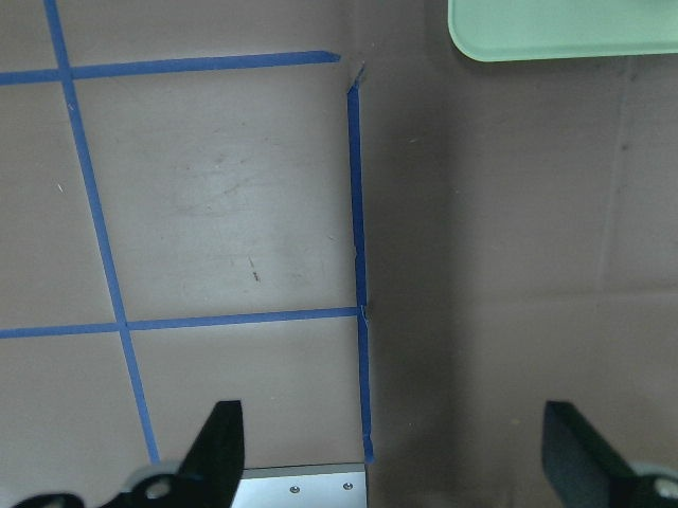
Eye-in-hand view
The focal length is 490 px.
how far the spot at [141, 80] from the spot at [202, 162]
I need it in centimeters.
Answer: roughly 8.3 centimeters
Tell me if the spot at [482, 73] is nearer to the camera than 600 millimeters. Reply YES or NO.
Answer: YES
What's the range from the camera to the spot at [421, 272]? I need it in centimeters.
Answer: Estimated at 48.3 centimeters.
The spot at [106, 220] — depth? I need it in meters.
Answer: The camera is 0.455 meters from the spot at [106, 220].
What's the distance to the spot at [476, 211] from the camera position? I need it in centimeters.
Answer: The depth is 46.6 centimeters.
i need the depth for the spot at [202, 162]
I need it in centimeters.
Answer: Estimated at 44.1 centimeters.
